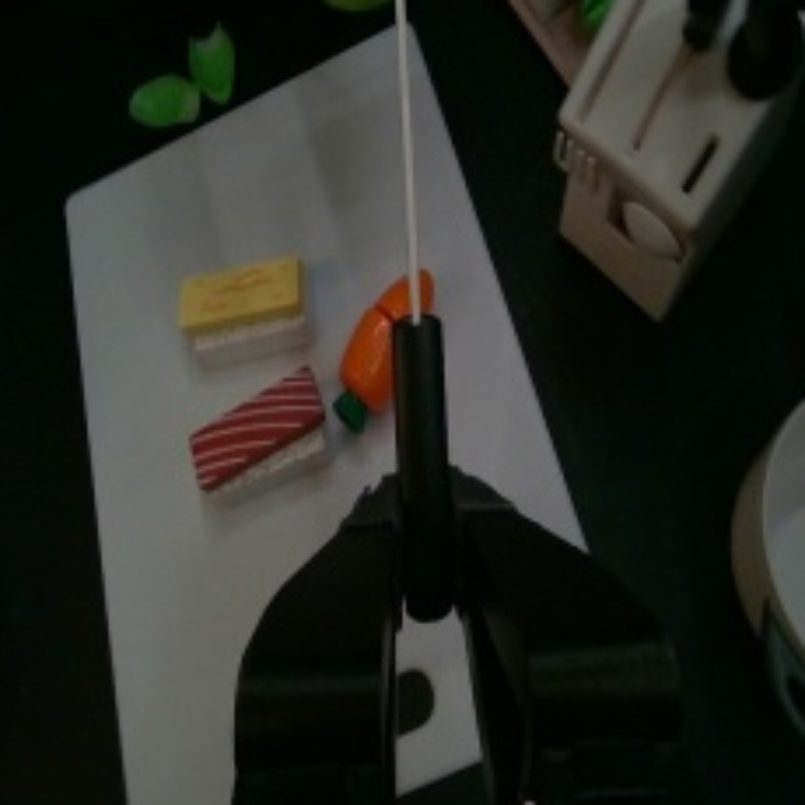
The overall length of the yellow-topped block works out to 8.2 cm.
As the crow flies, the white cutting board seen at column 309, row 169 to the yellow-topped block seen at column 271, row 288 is 9.8 cm.
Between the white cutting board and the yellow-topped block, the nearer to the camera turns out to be the yellow-topped block.
